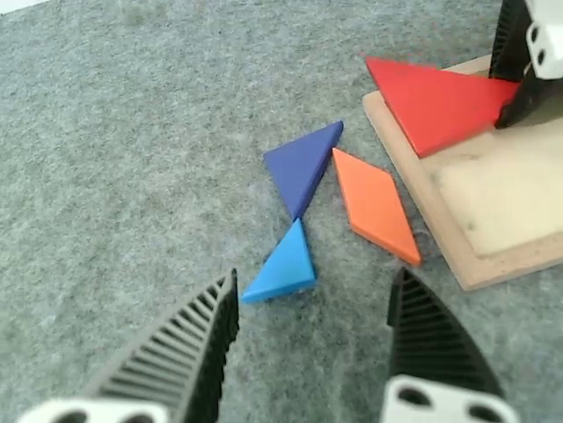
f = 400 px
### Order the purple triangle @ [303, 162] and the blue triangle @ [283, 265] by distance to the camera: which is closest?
The blue triangle

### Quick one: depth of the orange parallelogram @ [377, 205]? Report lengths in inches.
7.6 inches

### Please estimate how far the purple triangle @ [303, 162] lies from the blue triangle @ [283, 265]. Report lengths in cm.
6.0 centimetres

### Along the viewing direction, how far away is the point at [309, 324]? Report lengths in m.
0.175 metres

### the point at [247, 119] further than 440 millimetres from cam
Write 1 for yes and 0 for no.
0

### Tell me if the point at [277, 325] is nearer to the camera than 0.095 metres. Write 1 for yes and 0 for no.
0

